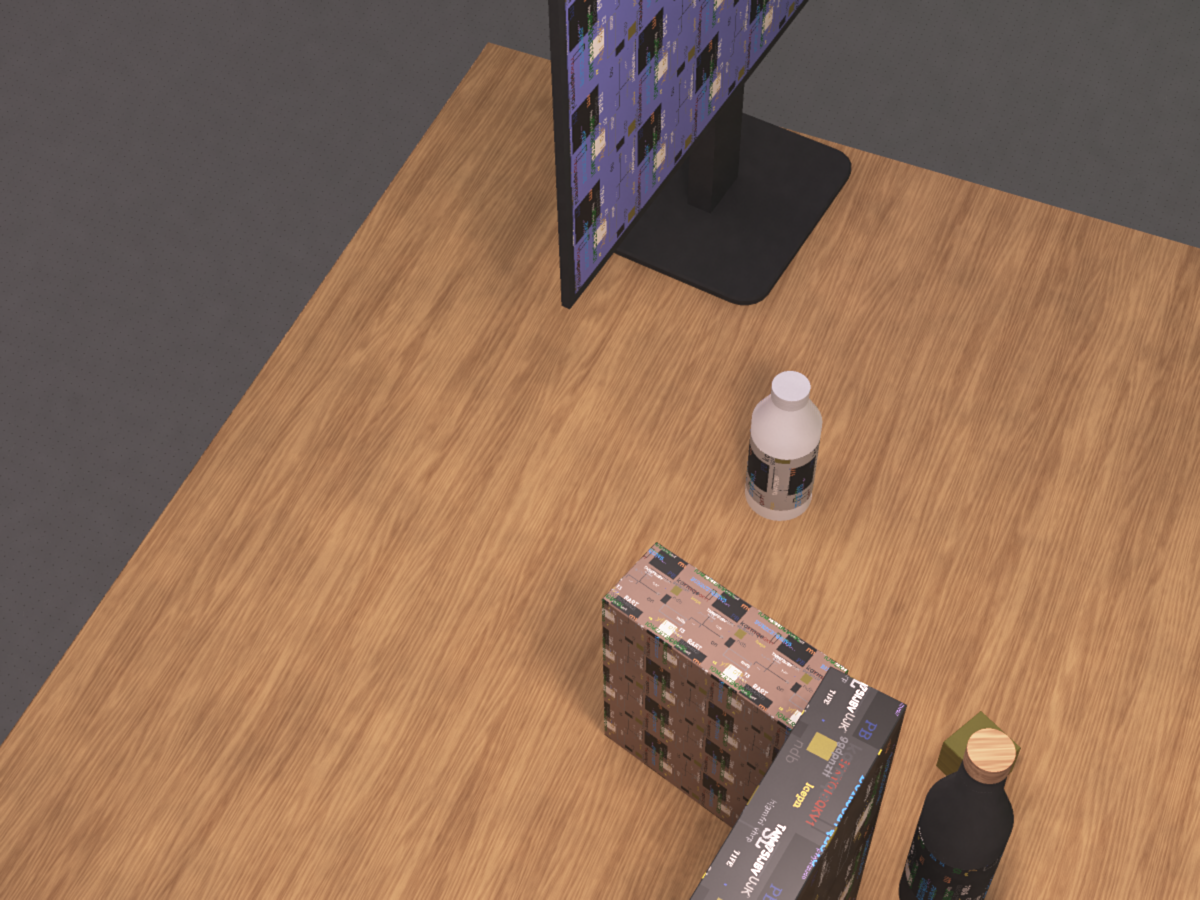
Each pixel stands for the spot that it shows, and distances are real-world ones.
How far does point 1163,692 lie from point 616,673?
0.44m

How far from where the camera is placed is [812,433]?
1438mm

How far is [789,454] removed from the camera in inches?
56.79

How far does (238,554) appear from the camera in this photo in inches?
59.25

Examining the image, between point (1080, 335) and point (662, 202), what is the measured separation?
40.5cm

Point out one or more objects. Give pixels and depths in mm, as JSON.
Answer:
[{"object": "monitor", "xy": [650, 122], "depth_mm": 1448}, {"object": "box", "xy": [701, 681], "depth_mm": 1222}]

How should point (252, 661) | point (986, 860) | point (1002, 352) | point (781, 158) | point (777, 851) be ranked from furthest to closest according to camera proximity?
point (781, 158) → point (1002, 352) → point (252, 661) → point (986, 860) → point (777, 851)

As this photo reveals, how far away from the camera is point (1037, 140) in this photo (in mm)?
3082

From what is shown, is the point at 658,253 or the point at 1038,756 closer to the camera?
the point at 1038,756

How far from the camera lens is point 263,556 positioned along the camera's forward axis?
1.50 m

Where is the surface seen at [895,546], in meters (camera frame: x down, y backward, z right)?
(0.080, -1.502, 0.244)

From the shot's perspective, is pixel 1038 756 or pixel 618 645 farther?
pixel 1038 756

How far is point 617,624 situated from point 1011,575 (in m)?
0.40

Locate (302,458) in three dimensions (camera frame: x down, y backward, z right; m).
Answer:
(0.007, -1.562, -0.256)

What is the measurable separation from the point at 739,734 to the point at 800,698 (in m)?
0.07

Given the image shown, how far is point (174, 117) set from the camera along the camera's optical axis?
313.9 centimetres

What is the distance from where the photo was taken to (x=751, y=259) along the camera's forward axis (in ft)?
5.50

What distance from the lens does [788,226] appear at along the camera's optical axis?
170.2cm
